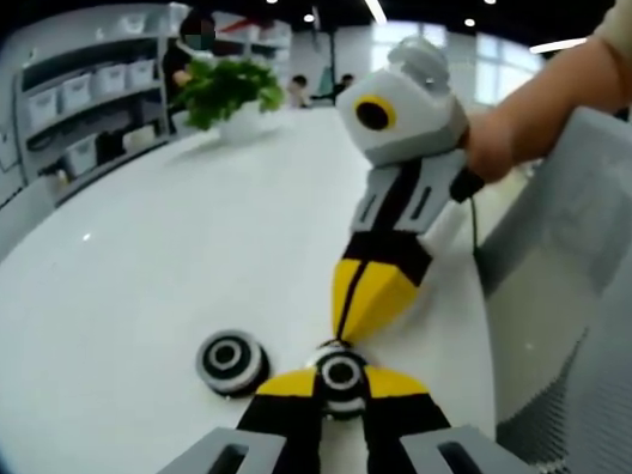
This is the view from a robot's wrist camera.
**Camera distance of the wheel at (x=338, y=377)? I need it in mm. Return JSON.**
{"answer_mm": 119}

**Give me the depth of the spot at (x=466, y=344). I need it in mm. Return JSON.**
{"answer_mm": 140}

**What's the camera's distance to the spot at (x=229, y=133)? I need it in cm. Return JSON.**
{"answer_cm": 73.0}

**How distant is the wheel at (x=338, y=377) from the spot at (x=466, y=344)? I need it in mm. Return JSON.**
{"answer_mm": 94}

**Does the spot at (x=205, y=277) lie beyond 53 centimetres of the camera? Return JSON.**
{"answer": false}

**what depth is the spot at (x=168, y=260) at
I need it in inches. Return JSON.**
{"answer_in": 9.7}

